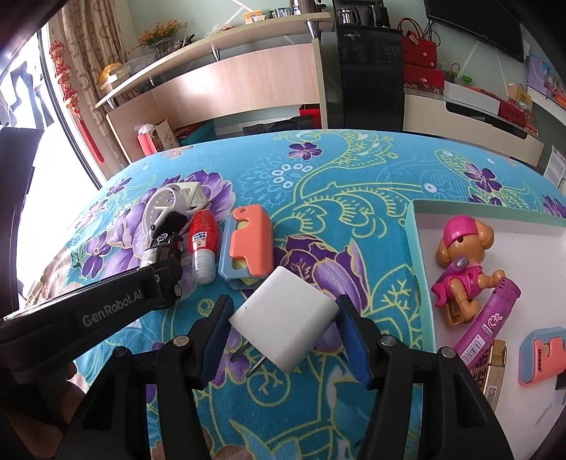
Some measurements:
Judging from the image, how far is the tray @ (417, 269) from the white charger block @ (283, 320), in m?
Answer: 0.094 metres
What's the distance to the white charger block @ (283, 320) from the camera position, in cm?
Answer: 9.3 centimetres
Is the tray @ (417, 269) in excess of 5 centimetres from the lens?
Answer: yes
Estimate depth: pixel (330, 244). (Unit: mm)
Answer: 168 millimetres
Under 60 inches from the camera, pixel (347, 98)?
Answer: yes
